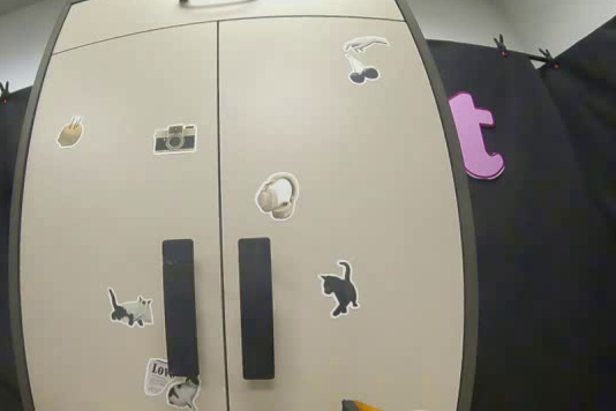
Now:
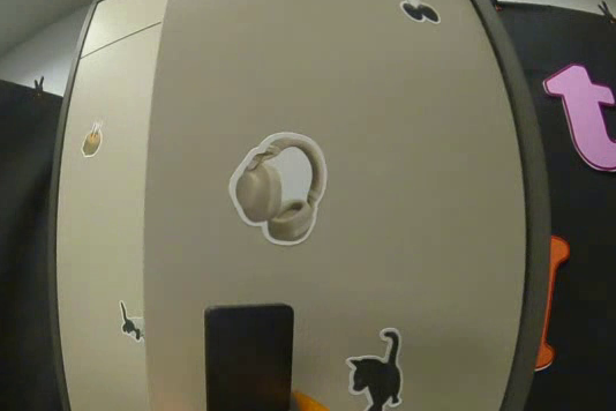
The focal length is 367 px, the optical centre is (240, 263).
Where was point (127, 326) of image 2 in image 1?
[117, 312]
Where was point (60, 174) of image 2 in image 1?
[27, 164]
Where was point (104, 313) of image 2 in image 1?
[82, 302]
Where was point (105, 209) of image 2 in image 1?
[86, 197]
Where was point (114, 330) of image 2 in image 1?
[98, 319]
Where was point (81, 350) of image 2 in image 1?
[50, 347]
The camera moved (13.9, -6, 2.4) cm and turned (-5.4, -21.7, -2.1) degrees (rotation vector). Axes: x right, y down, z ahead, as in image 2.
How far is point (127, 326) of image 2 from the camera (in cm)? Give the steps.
Same point in image 1: (117, 312)
Lens distortion: too large to triangulate
Depth by eye ~ 39.5 cm
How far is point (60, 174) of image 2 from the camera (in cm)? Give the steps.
Same point in image 1: (27, 164)
Lens distortion: too large to triangulate
Depth by eye ~ 44.5 cm
